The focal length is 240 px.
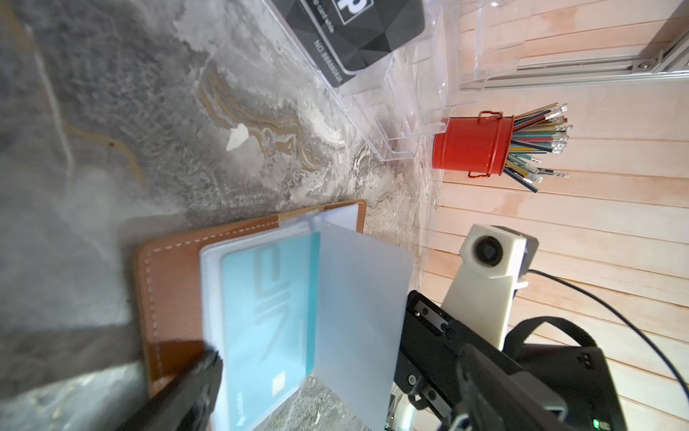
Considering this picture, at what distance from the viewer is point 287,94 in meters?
0.12

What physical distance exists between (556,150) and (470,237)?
13.68 inches

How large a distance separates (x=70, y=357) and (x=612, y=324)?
849mm

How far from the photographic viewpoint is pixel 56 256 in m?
0.06

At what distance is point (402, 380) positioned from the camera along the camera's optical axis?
19.1 cm

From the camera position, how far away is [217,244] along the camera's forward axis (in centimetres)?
9.2

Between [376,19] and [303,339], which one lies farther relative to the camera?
[303,339]

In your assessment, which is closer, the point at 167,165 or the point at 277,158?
the point at 167,165

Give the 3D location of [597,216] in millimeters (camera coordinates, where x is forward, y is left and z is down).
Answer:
(553, -597, -14)

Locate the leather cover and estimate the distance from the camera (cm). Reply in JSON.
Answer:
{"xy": [171, 283], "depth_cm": 8.0}

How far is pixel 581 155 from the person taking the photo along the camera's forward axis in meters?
0.57

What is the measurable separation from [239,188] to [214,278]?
0.04 m

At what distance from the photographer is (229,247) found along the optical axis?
0.10 meters

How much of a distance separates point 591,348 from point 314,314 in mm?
221

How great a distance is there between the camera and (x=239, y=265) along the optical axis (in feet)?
0.33

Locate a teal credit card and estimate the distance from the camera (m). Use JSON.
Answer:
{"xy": [261, 317], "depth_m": 0.114}

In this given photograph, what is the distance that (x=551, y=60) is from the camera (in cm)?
57.0

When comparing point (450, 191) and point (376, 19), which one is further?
point (450, 191)

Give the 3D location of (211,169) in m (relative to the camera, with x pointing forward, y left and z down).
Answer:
(0.091, 0.048, -0.019)
